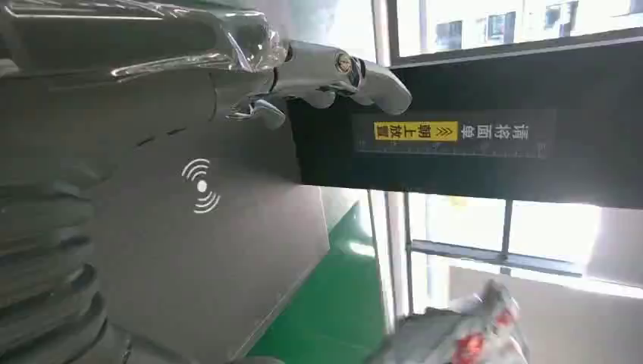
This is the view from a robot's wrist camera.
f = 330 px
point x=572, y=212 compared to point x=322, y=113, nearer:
point x=322, y=113
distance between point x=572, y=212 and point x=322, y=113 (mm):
1616
